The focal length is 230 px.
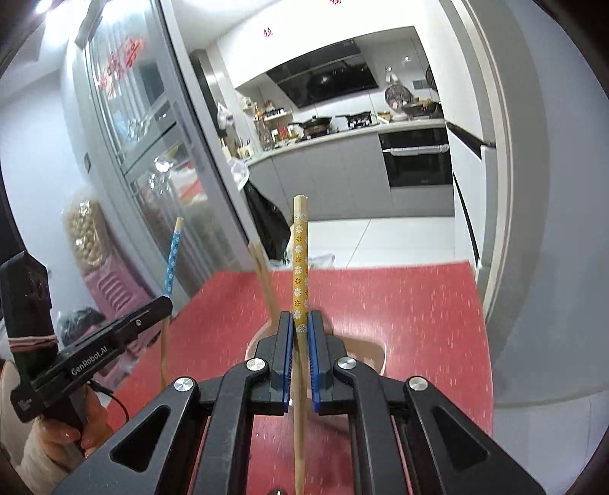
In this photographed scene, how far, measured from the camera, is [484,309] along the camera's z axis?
35.8 cm

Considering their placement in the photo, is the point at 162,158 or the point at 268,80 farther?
the point at 268,80

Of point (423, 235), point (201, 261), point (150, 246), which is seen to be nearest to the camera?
point (201, 261)

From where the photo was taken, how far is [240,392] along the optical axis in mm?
64

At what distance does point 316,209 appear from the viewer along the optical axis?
224.1cm

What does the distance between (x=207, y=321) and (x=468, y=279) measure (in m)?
0.623

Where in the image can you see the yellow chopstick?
(300, 263)

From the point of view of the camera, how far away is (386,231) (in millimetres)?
1766

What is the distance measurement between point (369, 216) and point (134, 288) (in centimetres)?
196.1

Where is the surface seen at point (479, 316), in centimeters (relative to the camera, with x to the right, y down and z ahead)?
(31.6, 9.9, 31.0)

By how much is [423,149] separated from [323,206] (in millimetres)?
1070

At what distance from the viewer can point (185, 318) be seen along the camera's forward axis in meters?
0.603

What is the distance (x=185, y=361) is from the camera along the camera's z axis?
0.455m

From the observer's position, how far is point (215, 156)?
22.06 inches

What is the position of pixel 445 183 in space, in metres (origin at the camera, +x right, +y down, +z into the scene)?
(1.133, -0.592, 1.477)

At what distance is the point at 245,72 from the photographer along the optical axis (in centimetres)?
173.2

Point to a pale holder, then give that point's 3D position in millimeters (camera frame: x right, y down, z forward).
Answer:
(375, 352), at (81, 97, 224)

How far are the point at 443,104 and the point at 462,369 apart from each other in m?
1.086

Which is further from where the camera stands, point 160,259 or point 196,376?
point 160,259
